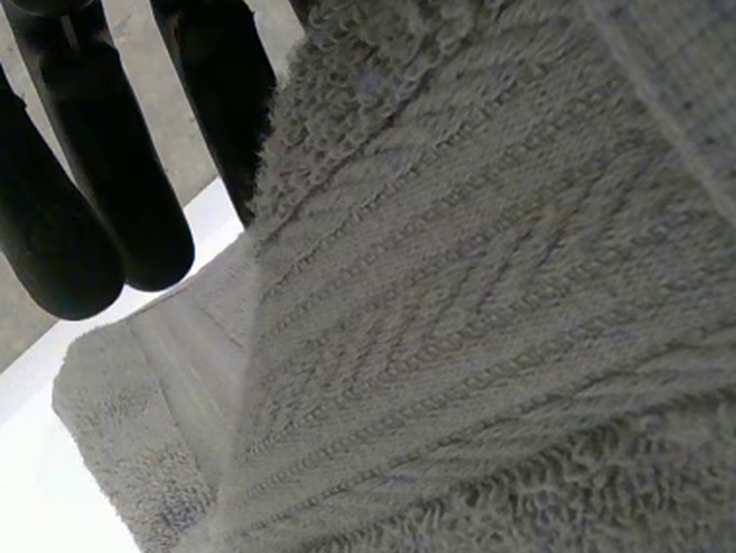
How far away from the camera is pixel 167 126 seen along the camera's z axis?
62.4cm

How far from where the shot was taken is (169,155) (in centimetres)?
62.9

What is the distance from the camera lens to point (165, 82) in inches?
24.24

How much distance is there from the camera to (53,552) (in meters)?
0.268
